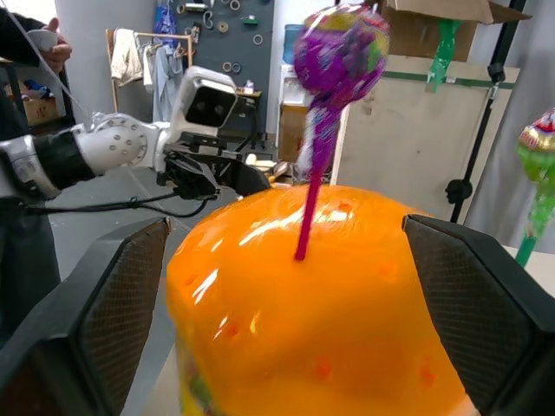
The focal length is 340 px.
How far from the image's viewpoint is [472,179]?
960 mm

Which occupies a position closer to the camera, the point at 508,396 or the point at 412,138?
the point at 508,396

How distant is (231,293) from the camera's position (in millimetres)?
122

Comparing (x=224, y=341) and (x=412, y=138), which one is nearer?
(x=224, y=341)

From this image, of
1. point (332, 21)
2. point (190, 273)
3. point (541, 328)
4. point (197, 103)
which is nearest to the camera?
point (541, 328)

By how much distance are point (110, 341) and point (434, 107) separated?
3.311 ft

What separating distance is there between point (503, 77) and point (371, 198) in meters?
0.914

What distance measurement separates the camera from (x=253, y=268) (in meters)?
0.127

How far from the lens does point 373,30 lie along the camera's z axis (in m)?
0.092

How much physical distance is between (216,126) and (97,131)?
129 millimetres

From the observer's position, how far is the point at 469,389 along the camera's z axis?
7.1 cm

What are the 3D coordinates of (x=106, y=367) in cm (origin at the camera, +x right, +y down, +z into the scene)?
(-3.1, 3.0, 6.3)

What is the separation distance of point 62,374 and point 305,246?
3.25 inches

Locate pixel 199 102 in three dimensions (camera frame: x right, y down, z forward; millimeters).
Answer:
(-66, -95, 308)

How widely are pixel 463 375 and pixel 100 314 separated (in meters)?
0.076

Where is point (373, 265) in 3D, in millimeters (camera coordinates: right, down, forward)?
(35, 21, 121)

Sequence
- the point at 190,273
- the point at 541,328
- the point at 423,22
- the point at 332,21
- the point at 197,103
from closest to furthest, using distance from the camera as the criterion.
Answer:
the point at 541,328 < the point at 332,21 < the point at 190,273 < the point at 197,103 < the point at 423,22

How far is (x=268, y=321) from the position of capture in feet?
0.365

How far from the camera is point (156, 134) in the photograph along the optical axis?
35.3 cm

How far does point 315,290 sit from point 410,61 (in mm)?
934

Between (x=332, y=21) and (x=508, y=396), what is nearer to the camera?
(x=508, y=396)

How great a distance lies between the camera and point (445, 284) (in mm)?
82

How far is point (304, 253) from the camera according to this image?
125 mm
